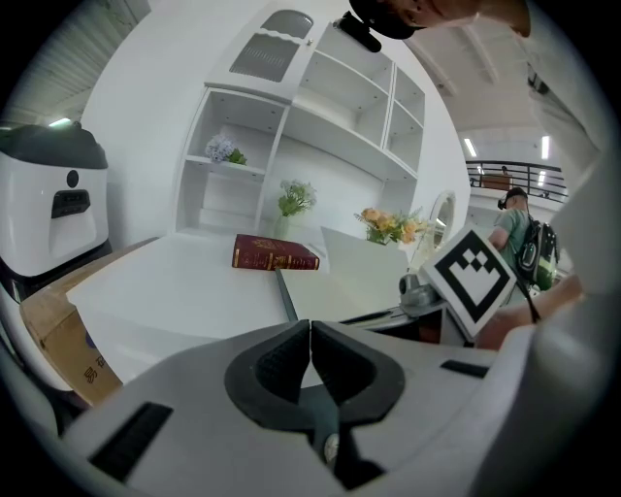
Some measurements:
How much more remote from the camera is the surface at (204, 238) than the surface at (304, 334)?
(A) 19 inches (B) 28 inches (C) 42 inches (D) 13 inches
(D)
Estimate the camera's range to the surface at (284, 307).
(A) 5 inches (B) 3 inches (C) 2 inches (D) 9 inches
(D)
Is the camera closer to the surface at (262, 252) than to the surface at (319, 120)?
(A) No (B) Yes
(B)
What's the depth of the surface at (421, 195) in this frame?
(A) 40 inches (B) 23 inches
(A)
